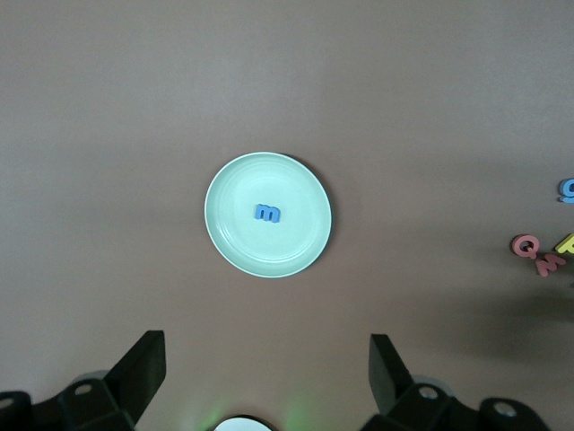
The green plate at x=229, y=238 lies roughly 16 inches from the fingertips.
